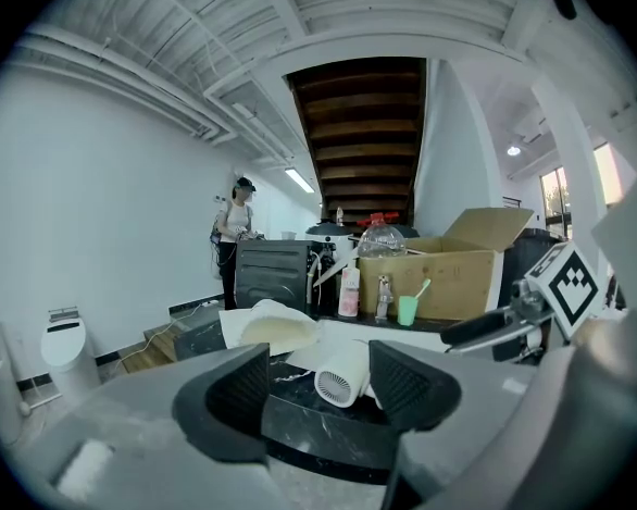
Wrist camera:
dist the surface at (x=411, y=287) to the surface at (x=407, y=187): 1.8m
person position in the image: (x=230, y=238)
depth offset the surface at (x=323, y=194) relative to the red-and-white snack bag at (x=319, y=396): No red-and-white snack bag visible
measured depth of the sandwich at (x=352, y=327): No sandwich visible
